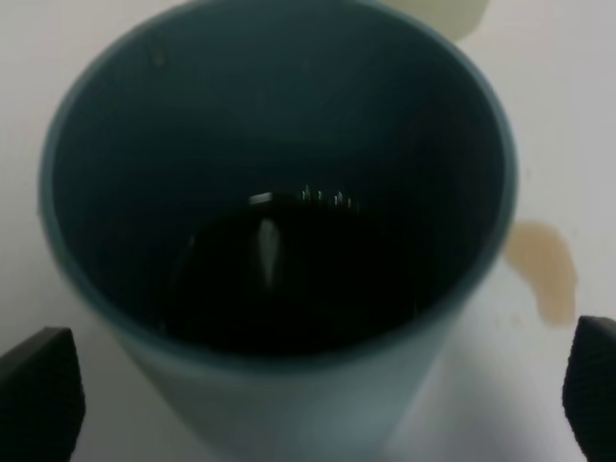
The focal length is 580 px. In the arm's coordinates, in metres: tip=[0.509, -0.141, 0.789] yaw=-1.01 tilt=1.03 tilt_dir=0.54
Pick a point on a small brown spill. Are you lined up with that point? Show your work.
Small brown spill: pixel (537, 252)
Where the gripper would land if lowered vertically: (320, 427)
Error right in the image ≈ 0.064 m
Error up in the image ≈ 0.052 m
Image right, in the arm's axes = (cos(yaw), sin(yaw)) = (cos(-1.01), sin(-1.01)) = (0.532, -0.847)
Image up, in the arm's axes = (-sin(yaw), cos(yaw)) = (0.847, 0.532)
Move = error right · image right + error up · image up = 0.064 · (0.532, -0.847) + 0.052 · (0.847, 0.532) = (0.078, -0.027) m
Target = tip + move = (0.509, -0.141) + (0.078, -0.027) = (0.587, -0.168) m
Distance to move = √(0.078² + (-0.027)²) = 0.083 m
Lined up (within 0.02 m)? 0.083 ≥ 0.02, so no
